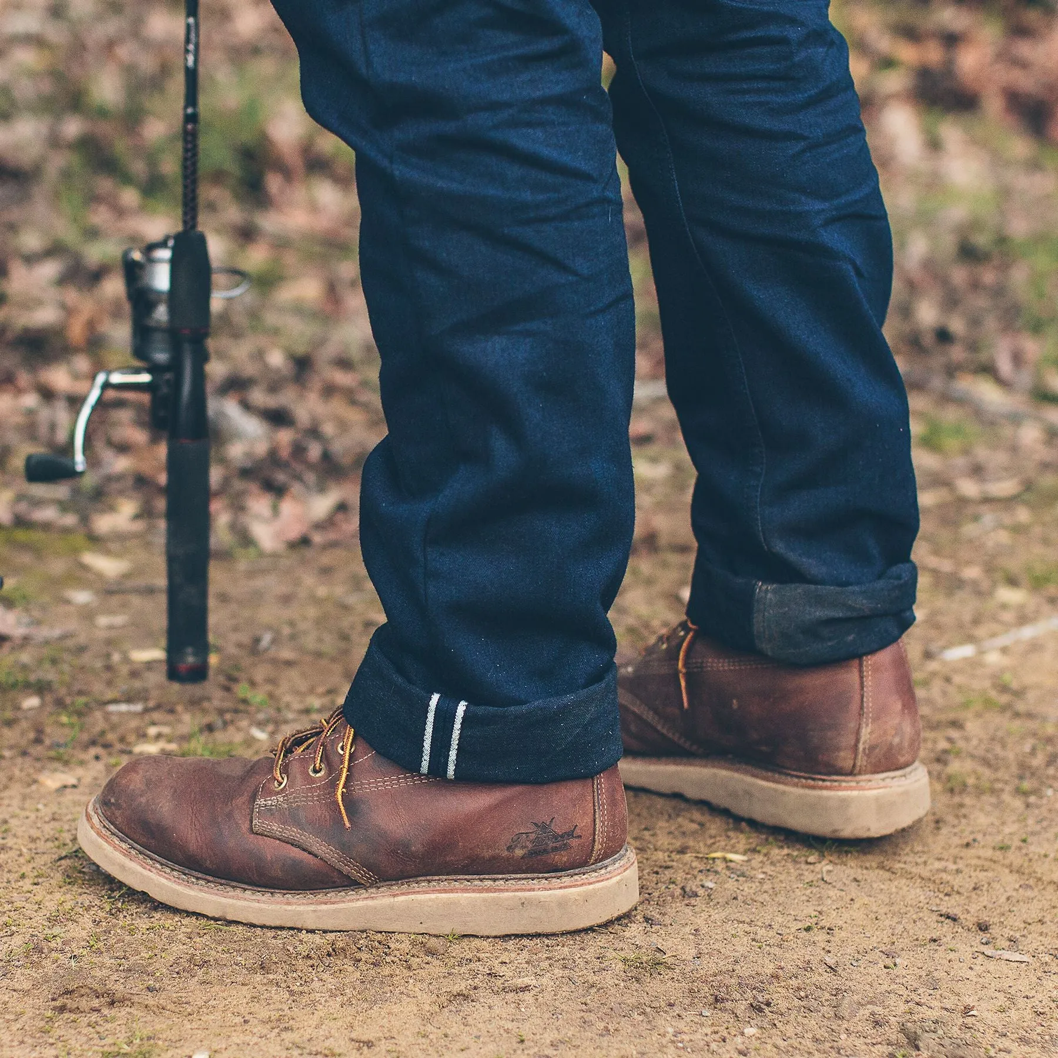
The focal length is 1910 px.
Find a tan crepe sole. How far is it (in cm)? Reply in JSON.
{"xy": [386, 897], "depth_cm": 102.5}
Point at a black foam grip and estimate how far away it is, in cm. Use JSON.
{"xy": [188, 560], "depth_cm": 132.0}
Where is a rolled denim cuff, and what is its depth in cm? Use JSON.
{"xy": [485, 729], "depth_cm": 98.5}
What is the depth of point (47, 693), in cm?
133.0
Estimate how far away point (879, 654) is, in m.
1.130
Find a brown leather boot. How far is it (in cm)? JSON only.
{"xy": [361, 842], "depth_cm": 102.1}
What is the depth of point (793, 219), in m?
1.056
